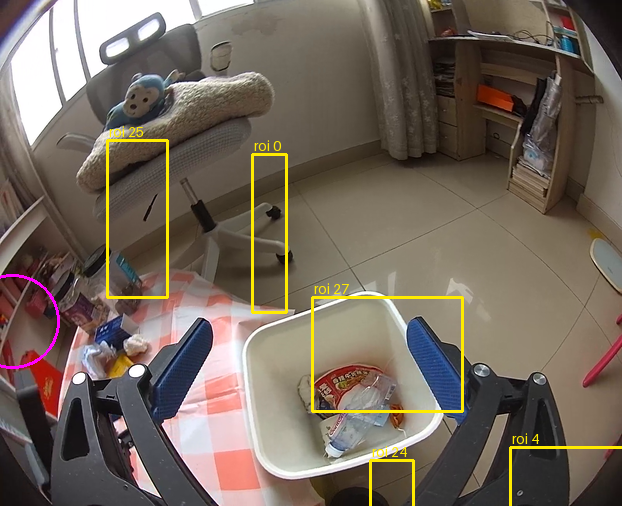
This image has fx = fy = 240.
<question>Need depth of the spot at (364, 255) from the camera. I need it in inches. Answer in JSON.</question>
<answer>{"estimate_in": 30}</answer>
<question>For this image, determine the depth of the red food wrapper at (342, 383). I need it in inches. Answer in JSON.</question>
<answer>{"estimate_in": 16}</answer>
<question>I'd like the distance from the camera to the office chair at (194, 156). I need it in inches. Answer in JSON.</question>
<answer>{"estimate_in": 18}</answer>
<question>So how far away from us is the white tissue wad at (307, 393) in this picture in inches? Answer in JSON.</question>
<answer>{"estimate_in": 17}</answer>
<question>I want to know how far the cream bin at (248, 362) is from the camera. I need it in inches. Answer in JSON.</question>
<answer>{"estimate_in": 12}</answer>
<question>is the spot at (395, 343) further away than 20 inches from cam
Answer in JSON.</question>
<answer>{"estimate": false}</answer>
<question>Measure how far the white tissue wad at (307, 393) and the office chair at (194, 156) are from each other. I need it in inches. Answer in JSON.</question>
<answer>{"estimate_in": 22}</answer>
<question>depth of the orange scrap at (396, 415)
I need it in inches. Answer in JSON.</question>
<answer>{"estimate_in": 15}</answer>
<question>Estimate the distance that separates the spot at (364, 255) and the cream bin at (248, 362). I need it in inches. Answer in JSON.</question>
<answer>{"estimate_in": 22}</answer>
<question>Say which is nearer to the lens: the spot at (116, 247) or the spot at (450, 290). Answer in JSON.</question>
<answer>{"estimate": "spot at (450, 290)"}</answer>
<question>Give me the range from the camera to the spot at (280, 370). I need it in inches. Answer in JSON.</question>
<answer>{"estimate_in": 15}</answer>
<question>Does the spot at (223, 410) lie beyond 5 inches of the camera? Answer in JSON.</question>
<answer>{"estimate": true}</answer>
